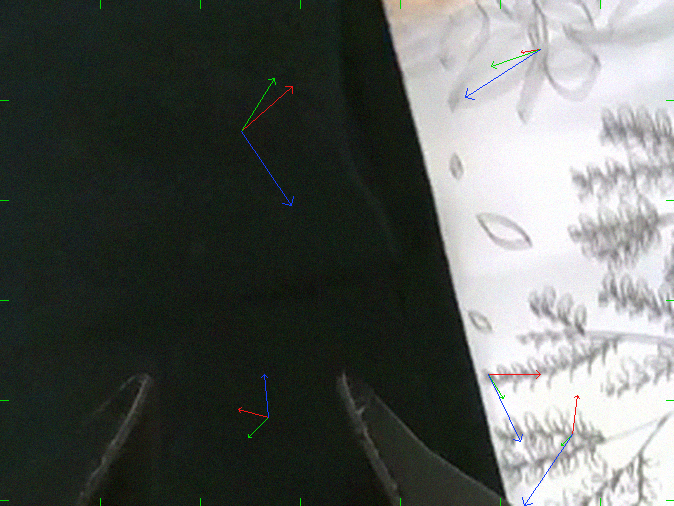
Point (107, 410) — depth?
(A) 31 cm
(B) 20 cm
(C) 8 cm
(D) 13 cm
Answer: D
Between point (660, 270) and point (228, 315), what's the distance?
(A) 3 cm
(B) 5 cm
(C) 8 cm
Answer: C
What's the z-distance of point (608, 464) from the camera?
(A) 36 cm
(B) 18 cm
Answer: B
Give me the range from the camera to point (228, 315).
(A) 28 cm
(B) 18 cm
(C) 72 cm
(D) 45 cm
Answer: B
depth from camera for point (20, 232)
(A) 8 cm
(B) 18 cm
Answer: B
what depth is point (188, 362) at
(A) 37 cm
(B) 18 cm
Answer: B
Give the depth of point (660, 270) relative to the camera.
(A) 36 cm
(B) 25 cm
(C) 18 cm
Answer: C
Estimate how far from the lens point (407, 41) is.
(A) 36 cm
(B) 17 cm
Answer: B
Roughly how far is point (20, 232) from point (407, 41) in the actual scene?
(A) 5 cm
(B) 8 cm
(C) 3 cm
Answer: B
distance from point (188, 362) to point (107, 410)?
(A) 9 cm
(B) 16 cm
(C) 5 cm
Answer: C
